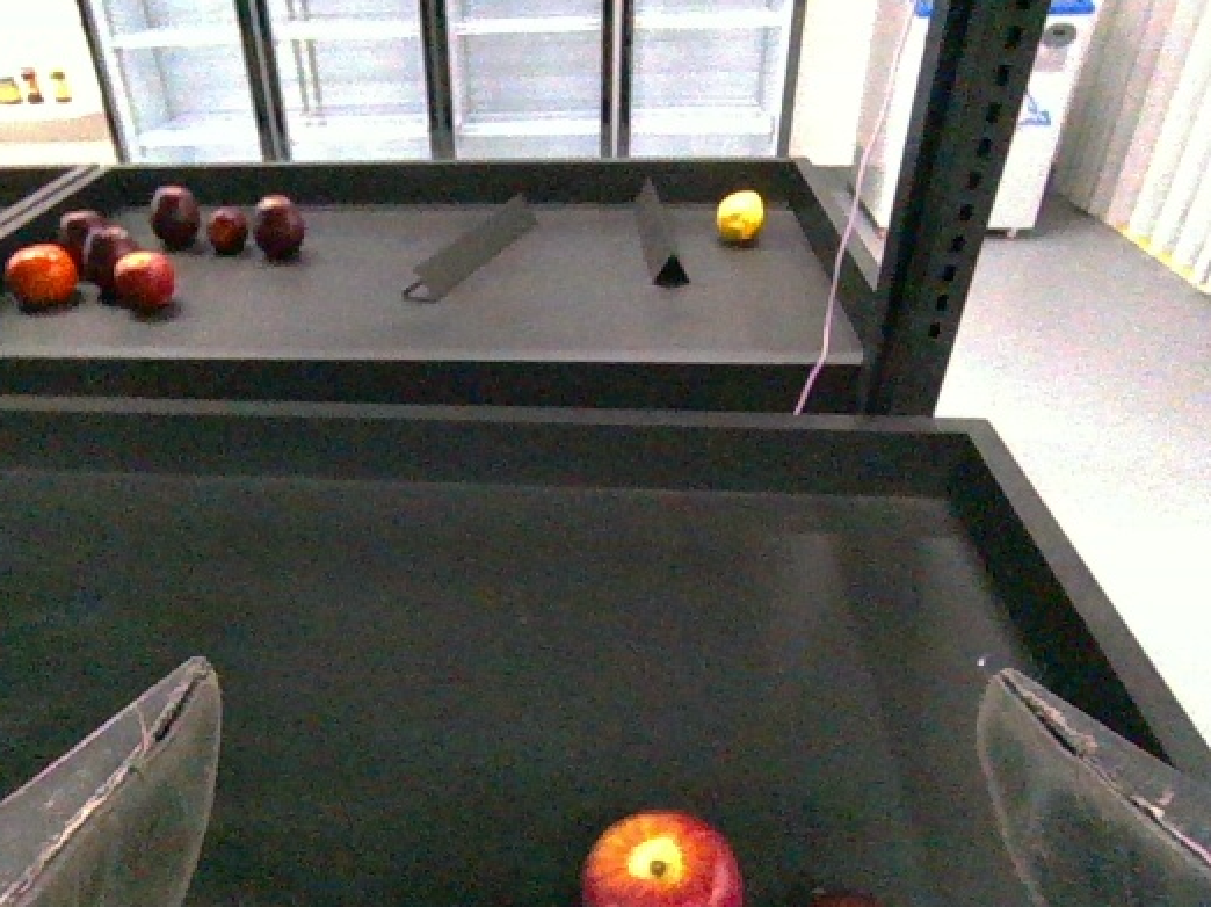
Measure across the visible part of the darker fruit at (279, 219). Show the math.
Physical span ≈ 8.8 cm
Edge pixels: (279, 196), (279, 258)
Span in the image = 258 − 196 = 62 px
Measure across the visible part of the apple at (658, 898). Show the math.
Physical span ≈ 8.0 cm
Edge pixels: (583, 898), (743, 898)
Span in the image = 743 − 583 = 160 px
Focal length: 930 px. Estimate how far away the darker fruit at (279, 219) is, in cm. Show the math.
Depth = focal length × physical span / span in the image = 930 × 8.8 / 62 = 132.0 cm
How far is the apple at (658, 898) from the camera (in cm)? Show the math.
Depth = focal length × physical span / span in the image = 930 × 8.0 / 160 = 46.5 cm
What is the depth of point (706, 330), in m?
1.102
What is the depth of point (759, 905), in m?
0.497
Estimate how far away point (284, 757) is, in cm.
59.6
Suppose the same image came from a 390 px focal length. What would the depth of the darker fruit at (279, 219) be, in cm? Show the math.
Depth = focal length × physical span / span in the image = 390 × 8.8 / 62 = 55.4 cm
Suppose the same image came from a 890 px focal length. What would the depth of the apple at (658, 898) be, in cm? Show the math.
Depth = focal length × physical span / span in the image = 890 × 8.0 / 160 = 44.5 cm
